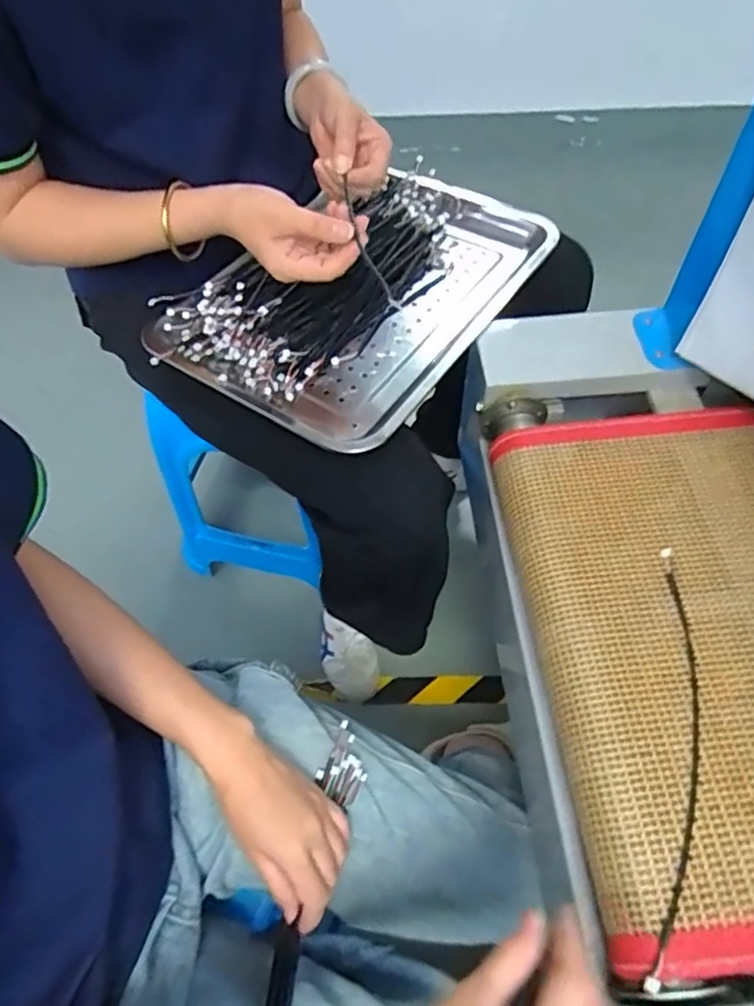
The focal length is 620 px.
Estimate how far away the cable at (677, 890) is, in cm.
41.1
